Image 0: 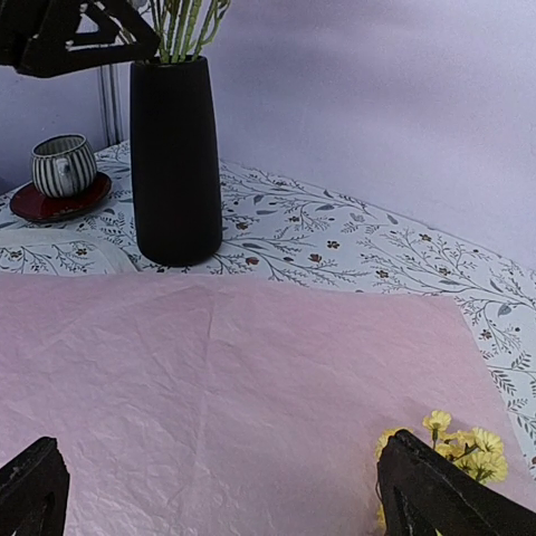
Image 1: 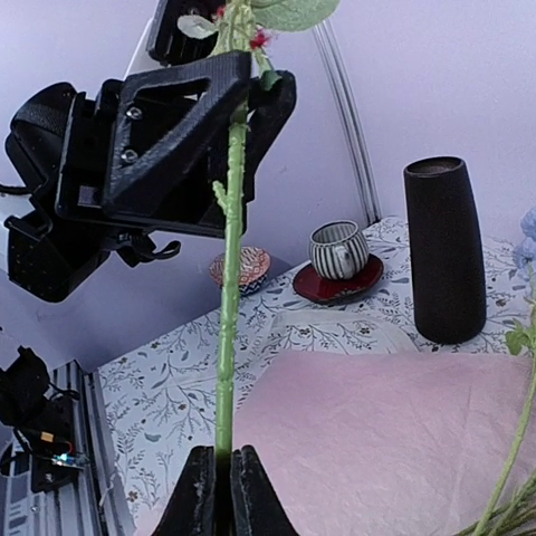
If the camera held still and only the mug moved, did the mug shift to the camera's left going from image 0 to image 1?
No
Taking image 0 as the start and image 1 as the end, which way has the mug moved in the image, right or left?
Right
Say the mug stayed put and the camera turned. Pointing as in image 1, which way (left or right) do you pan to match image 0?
Right
